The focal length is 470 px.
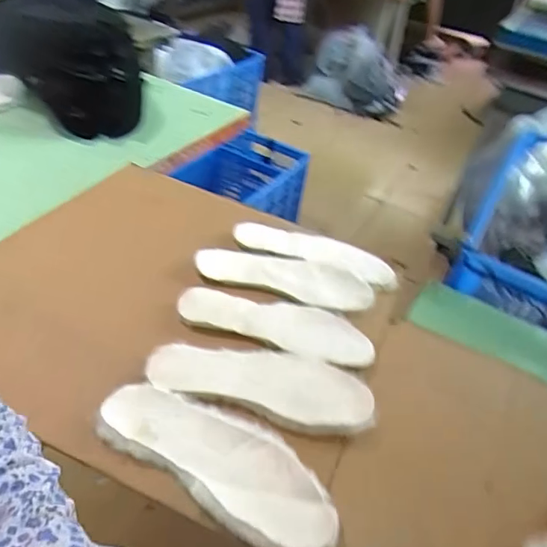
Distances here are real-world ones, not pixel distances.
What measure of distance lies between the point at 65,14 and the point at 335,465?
1036 mm

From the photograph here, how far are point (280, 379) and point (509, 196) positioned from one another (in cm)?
77.7

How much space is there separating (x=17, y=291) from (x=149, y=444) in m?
0.282

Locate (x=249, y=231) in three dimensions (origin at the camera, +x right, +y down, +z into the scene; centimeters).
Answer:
(-4.2, -7.4, 82.4)

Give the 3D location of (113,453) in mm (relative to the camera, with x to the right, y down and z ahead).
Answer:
(-172, 194, 509)

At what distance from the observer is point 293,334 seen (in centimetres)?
65.5

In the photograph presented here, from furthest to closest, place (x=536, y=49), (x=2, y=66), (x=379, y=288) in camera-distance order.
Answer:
(x=536, y=49) → (x=2, y=66) → (x=379, y=288)

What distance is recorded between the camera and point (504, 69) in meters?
1.678

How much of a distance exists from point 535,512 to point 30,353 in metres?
0.605

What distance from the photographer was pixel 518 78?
1638 millimetres

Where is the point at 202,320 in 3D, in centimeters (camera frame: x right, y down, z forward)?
(-9.9, 6.6, 66.5)

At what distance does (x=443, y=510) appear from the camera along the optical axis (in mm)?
507

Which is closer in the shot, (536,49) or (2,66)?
(2,66)

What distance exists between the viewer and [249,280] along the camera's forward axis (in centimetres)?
73.7

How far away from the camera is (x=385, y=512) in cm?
50.4

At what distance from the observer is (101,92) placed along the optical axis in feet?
3.154

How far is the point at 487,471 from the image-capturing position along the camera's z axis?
539mm

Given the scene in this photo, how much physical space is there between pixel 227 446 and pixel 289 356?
0.503 ft

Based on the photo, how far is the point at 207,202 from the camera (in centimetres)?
90.0

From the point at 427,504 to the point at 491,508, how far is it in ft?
0.229

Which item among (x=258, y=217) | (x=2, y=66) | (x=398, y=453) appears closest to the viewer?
(x=398, y=453)

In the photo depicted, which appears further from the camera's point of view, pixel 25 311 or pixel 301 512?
pixel 25 311

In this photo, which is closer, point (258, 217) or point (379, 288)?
point (379, 288)
